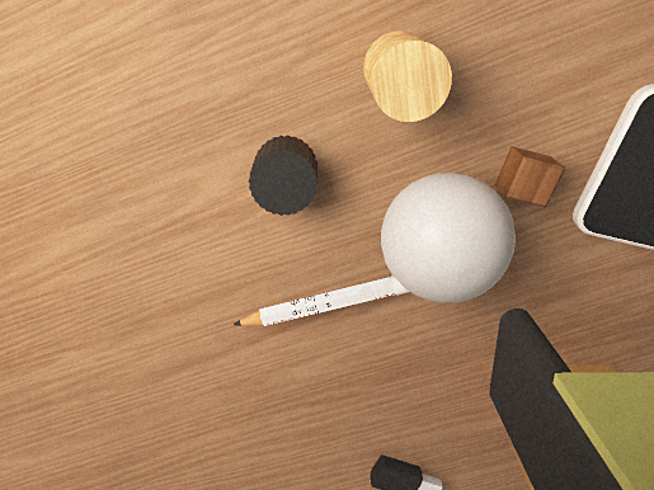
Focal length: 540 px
From the camera, how far is the cylinder seen at (407, 75) in mm? -> 199 mm.
From the camera, how far is point (126, 249) in mm? -> 273 mm.
From the camera, how far is the ball seen at (447, 238) in mm? -> 214 mm.
From the camera, how far is the block seen at (528, 177) in mm? -> 240 mm.
From the camera, how far is the pencil seen at (324, 302) in mm? -> 278 mm.
From the camera, how far is point (409, 408) in mm? -> 322 mm.
